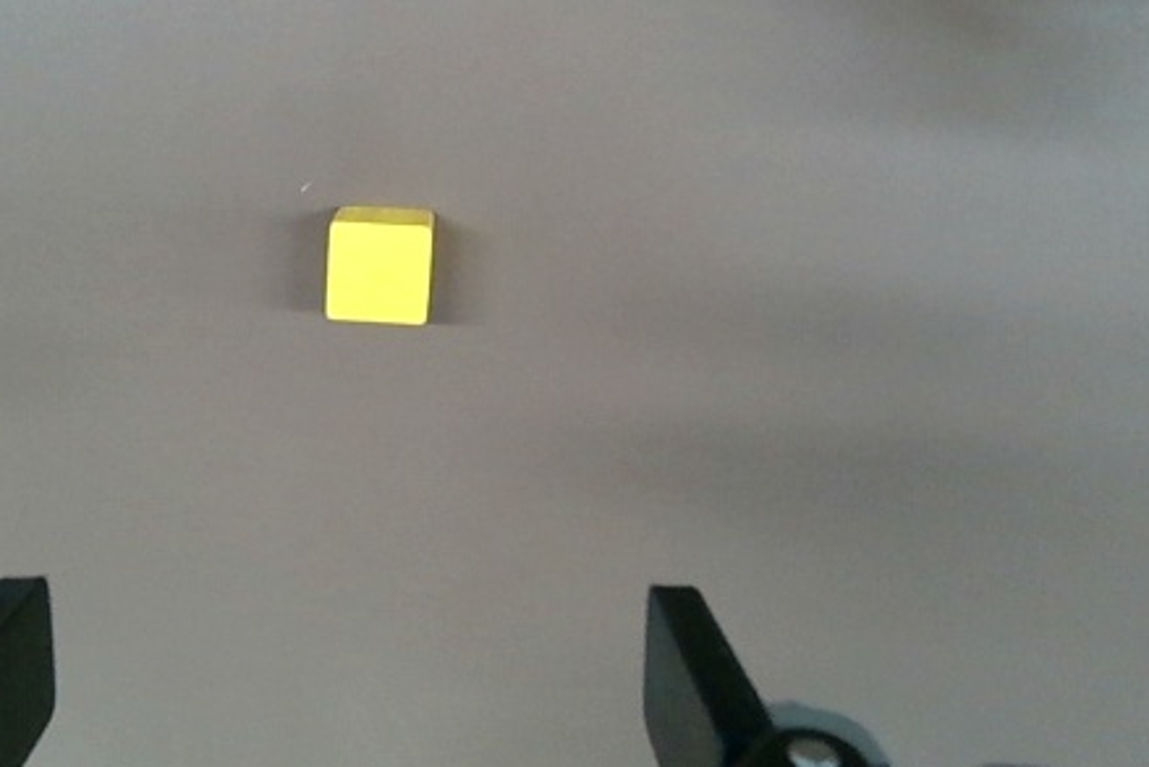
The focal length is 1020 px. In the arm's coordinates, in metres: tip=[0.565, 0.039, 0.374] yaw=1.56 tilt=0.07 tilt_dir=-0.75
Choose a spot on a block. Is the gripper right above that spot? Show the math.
Block: pixel (380, 265)
Where the gripper would land: (426, 255)
Gap right in the image ≈ -0.022 m
Gap up in the image ≈ -0.004 m
Image right, in the arm's axes = (cos(yaw), sin(yaw)) = (cos(1.56), sin(1.56)) = (0.011, 1.000)
Image up, in the arm's axes = (-sin(yaw), cos(yaw)) = (-1.000, 0.011)
Move = gap right · image right + gap up · image up = -0.022 · (0.011, 1.000) + (-0.004) · (-1.000, 0.011) = (0.004, -0.022) m
New position = tip + move = (0.565, 0.039) + (0.004, -0.022) = (0.569, 0.017) m
Length of the move = √(0.004² + (-0.022)²) = 0.022 m
Lined up (within 0.02 m)? 0.022 ≥ 0.02, so no
